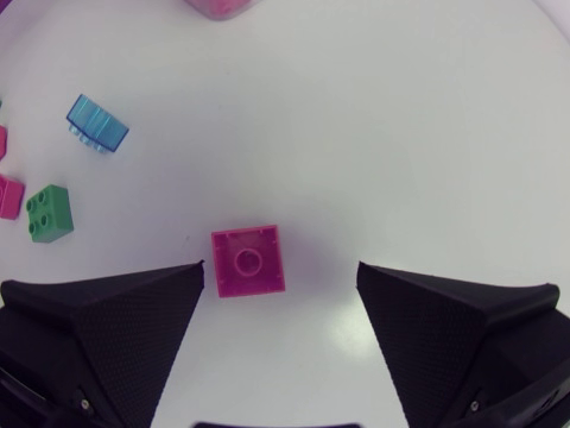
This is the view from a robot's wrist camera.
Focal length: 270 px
1. Suppose someone at the camera is told the green brick at (58, 227) is rightward of the magenta brick at (245, 247). Were they told the truth?
no
2. If the wrist rolled 180 degrees so the camera is upside down, would the green brick at (58, 227) show up to the right or left of the magenta brick at (245, 247)?
right
